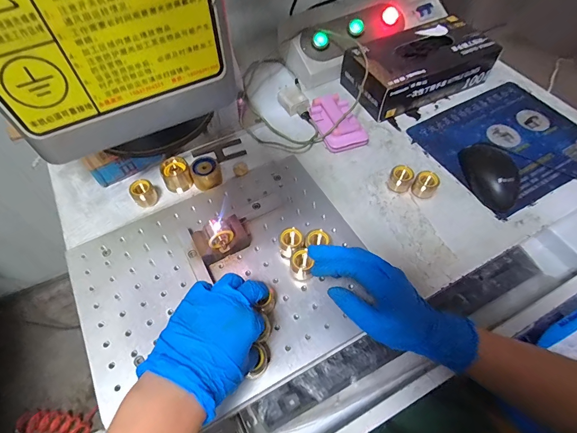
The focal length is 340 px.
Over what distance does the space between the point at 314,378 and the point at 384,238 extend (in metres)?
0.195

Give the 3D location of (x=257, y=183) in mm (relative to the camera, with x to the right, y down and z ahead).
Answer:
(-46, -48, 486)

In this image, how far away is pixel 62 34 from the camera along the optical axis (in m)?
0.116

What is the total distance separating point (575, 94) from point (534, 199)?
53.5 cm

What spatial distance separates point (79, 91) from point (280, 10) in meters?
0.773

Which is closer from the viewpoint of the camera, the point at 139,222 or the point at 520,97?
the point at 139,222

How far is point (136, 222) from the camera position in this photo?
0.449m

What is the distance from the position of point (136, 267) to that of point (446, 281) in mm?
382

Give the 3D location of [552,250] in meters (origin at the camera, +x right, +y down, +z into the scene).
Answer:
(0.386, 0.051, 0.509)

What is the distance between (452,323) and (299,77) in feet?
1.539

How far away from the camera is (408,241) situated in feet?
1.452

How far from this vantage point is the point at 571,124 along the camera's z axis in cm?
55.3

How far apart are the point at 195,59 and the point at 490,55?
0.587m

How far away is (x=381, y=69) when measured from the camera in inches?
20.89

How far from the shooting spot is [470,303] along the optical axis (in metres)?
0.458

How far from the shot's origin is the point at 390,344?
13.22 inches

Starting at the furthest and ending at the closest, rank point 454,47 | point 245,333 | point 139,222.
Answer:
point 454,47
point 139,222
point 245,333

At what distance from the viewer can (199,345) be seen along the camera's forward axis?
9.74 inches

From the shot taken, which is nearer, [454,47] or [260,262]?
[260,262]

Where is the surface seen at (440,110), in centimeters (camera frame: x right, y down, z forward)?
(25.1, -17.6, 57.5)

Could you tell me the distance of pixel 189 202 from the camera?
47.1 cm

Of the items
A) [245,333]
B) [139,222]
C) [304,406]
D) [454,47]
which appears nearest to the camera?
[245,333]
